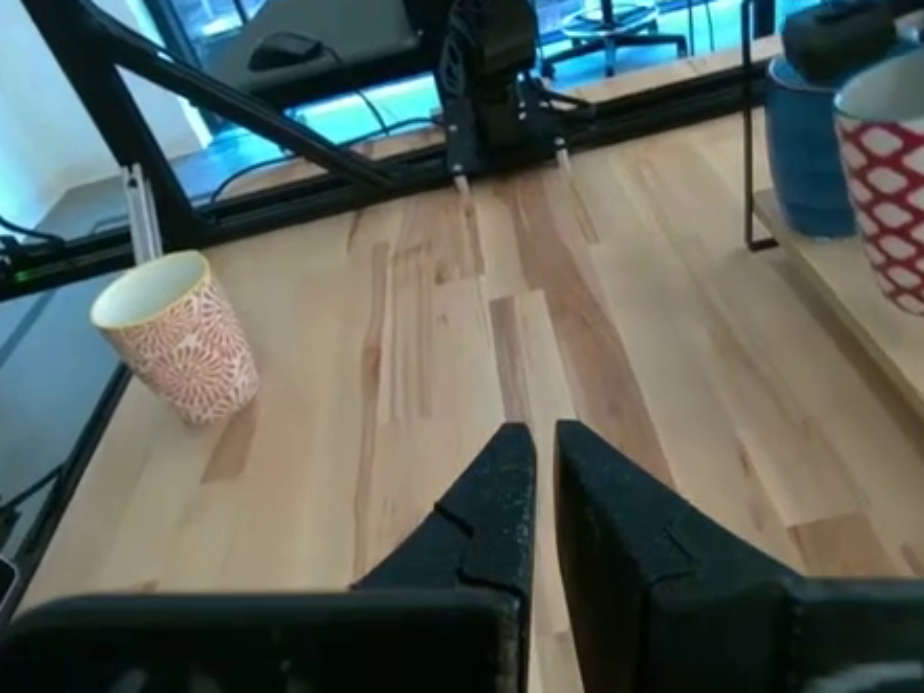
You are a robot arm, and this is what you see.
In this image, is the patterned mug seen at (166, 321) narrower than 4cm? Reply YES or NO.
Answer:
NO
how long the patterned mug seen at (166, 321) is?
Answer:
12.4cm
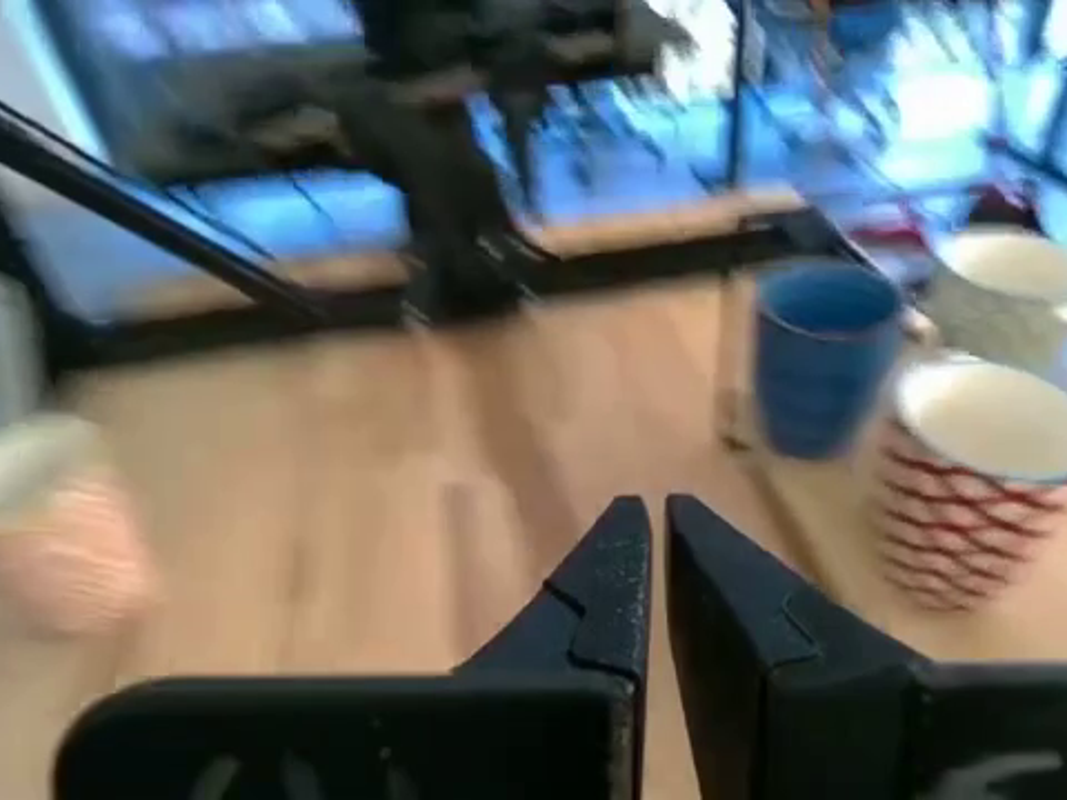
In this image, is the blue mug seen at (832, 303) narrower than 4cm? Reply YES or NO.
Answer:
NO
how long the red-patterned mug seen at (945, 498) is?
Answer:
12.3cm
